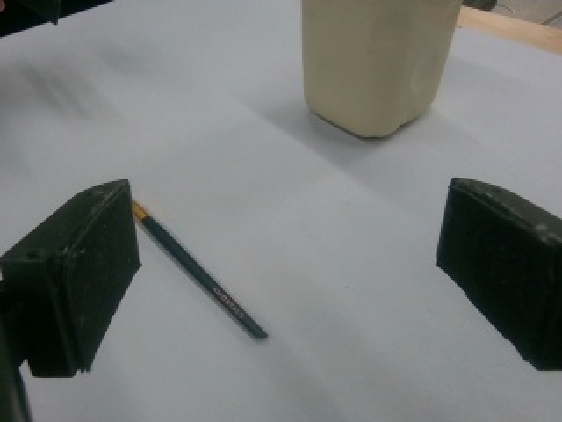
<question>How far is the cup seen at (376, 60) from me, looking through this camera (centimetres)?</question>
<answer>~23.3 cm</answer>
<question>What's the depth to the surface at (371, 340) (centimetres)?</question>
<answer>~18.0 cm</answer>
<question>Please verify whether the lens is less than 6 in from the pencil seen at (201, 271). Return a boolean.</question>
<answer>false</answer>
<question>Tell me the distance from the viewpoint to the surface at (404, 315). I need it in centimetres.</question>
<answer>~18.8 cm</answer>
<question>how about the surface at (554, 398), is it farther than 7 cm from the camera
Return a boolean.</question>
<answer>true</answer>
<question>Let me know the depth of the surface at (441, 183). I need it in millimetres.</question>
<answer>~248 mm</answer>
